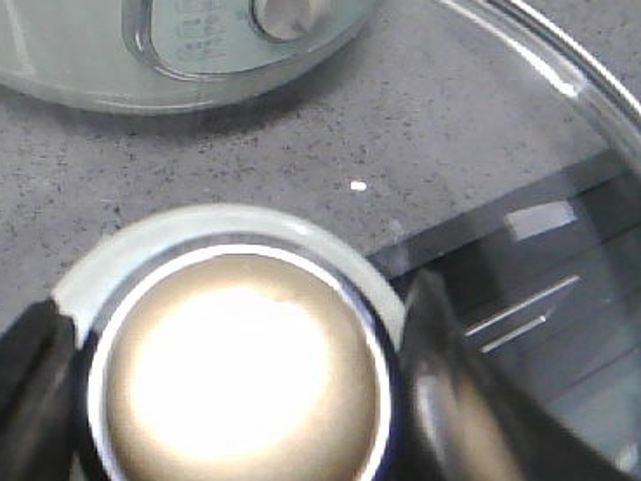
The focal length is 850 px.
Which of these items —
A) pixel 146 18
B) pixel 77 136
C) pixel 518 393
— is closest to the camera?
pixel 518 393

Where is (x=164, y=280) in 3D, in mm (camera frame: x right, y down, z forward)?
(-21, 5, 115)

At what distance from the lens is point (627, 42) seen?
44.5 centimetres

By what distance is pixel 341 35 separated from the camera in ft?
1.183

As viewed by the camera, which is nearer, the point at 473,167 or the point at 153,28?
the point at 153,28

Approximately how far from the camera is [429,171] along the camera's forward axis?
386 millimetres

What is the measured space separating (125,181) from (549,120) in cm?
20.3

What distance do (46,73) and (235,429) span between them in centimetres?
25.8

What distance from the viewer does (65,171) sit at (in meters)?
0.359

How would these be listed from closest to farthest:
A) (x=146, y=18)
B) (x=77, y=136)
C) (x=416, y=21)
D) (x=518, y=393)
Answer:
(x=518, y=393) → (x=146, y=18) → (x=77, y=136) → (x=416, y=21)

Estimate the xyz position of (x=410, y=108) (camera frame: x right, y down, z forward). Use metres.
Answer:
(0.043, -0.063, 0.404)

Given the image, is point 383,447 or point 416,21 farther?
point 416,21

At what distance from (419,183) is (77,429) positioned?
0.288 metres

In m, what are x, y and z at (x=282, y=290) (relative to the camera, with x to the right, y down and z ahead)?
(-0.005, 0.007, 0.116)

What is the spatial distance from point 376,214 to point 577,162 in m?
0.104

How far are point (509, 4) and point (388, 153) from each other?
0.191 metres

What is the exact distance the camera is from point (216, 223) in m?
0.120

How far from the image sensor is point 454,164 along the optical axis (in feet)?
1.284

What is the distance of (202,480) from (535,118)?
34.2 centimetres

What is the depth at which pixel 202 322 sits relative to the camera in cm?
11.4

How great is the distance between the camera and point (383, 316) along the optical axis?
119 millimetres

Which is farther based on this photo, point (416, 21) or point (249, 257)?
point (416, 21)

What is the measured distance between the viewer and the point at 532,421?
9.3cm
